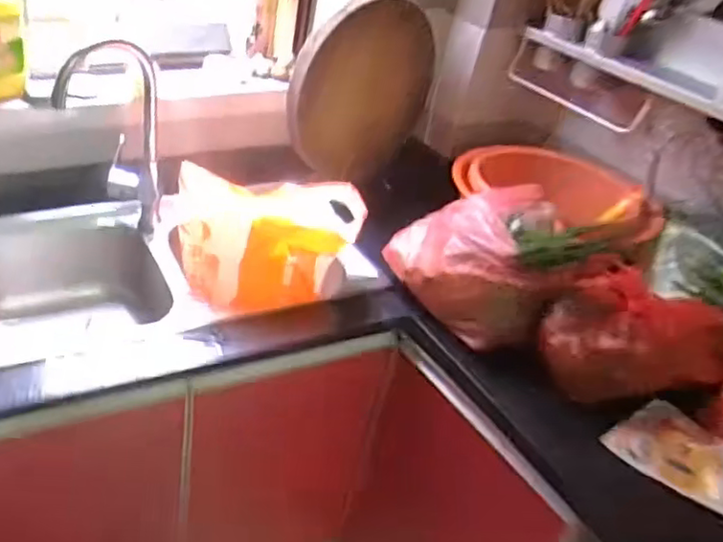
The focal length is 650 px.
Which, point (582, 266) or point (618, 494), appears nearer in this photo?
point (618, 494)

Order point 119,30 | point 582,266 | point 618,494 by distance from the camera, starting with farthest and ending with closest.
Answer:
point 119,30
point 582,266
point 618,494

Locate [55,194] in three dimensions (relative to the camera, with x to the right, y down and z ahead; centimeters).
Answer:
(-59.6, -15.0, 117.8)

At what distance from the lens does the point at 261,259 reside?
3.540ft

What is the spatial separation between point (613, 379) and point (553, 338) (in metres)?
0.092

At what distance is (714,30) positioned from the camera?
1.244 meters

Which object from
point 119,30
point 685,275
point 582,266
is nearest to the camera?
point 582,266

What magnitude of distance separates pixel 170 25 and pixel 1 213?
1.952 ft

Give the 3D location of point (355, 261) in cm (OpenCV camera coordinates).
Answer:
(-1.8, -1.7, 123.3)

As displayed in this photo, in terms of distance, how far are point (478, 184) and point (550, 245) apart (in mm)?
250

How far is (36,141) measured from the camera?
4.170 feet

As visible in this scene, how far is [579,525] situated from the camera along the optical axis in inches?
37.78

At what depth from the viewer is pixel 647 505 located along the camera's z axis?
3.105 ft

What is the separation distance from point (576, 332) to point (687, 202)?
14.60 inches

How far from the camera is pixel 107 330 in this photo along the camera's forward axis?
3.994 feet

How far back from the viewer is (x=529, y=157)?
4.008ft

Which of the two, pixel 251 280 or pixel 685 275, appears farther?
pixel 685 275

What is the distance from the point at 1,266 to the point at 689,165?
1.273m

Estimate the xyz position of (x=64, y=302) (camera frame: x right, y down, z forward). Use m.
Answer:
(-0.599, 0.063, 1.224)

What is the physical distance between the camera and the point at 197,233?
3.658 feet

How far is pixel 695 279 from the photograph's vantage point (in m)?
1.223

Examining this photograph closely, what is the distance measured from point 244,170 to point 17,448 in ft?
2.417

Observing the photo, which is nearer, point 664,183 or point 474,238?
point 474,238
